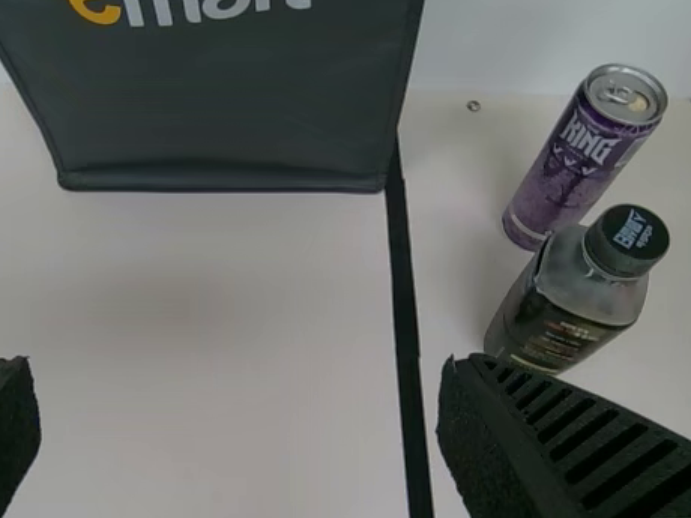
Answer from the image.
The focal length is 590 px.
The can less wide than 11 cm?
Yep.
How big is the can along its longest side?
15.6 cm.
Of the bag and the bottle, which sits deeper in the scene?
The bag.
